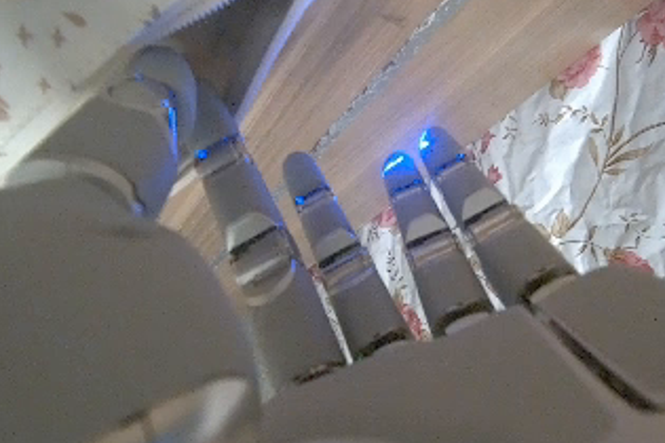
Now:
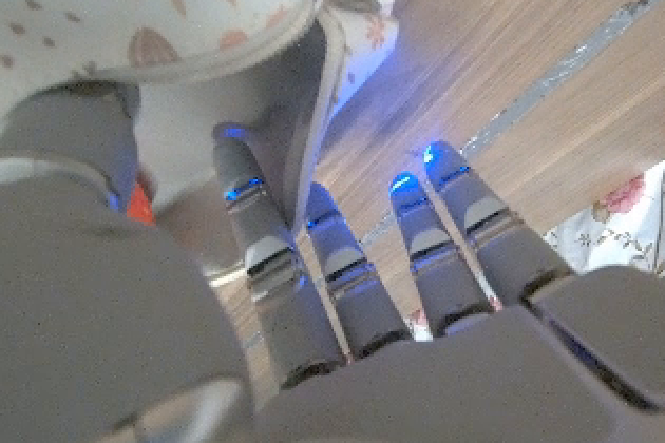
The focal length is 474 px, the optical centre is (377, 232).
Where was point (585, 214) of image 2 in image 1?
[543, 92]
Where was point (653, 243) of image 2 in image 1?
[609, 114]
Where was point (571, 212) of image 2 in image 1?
[528, 92]
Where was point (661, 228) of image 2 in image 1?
[617, 98]
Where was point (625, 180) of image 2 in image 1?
[582, 52]
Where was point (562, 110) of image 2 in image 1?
out of view
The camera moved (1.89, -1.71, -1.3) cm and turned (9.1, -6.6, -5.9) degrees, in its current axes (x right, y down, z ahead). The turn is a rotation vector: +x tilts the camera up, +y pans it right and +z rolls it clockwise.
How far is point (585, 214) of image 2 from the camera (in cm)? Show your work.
Match in image 1: (543, 92)
Lens distortion: small, but non-square pixels can throw off triangulation
Depth by eye ≈ 48.1 cm
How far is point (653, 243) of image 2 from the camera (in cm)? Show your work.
Match in image 1: (609, 114)
Lens distortion: small, but non-square pixels can throw off triangulation
Depth by eye ≈ 43.7 cm
